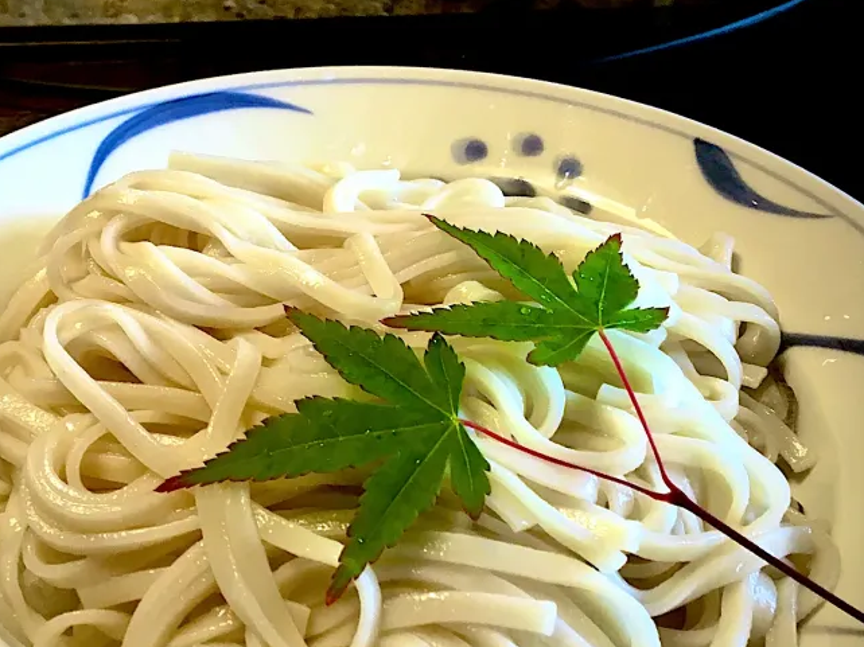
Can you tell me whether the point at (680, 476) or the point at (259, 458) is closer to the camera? point at (259, 458)
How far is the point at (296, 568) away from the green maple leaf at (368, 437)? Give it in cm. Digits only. 3.3
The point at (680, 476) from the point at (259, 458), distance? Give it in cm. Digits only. 9.5
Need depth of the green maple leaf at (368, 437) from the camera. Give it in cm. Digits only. 23.3
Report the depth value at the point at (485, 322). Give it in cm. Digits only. 25.2
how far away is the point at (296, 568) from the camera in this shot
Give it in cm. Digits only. 25.2
